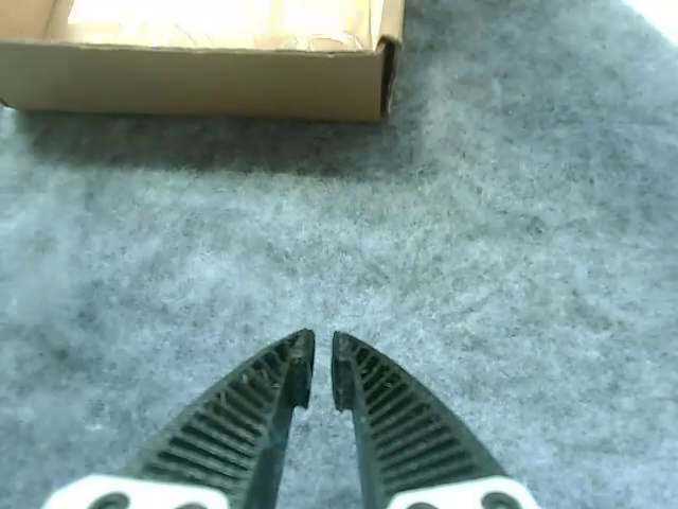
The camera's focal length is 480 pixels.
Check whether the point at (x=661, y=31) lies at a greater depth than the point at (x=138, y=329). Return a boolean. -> true
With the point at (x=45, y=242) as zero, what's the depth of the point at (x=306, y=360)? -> Around -5.6 centimetres, I think.
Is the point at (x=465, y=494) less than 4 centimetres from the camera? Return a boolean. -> false
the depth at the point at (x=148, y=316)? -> 16.1 centimetres.
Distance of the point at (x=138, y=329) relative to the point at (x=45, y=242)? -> Somewhere around 5.0 centimetres.
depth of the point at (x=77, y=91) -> Close to 17.5 centimetres.
